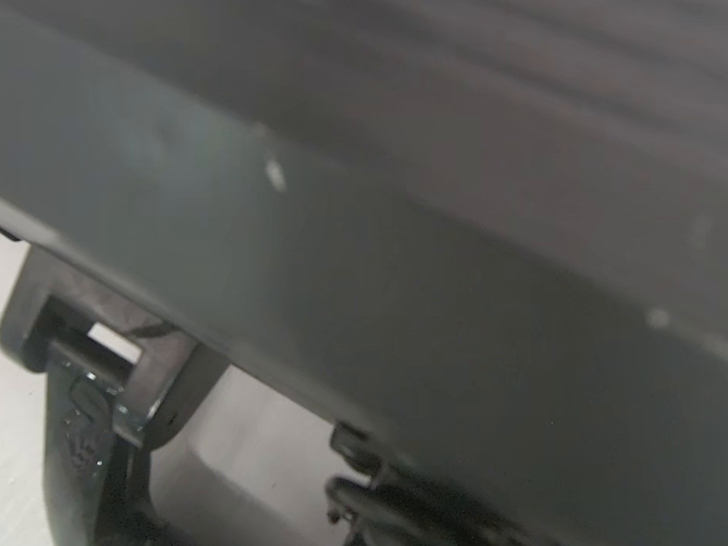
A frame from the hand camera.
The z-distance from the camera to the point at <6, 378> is 12.6 cm.
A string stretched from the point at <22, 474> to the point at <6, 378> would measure 2.4 cm.
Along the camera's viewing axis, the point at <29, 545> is 11.5 cm out.
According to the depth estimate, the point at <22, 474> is 11.9 cm from the camera.
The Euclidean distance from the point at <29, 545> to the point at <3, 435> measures 2.6 cm.
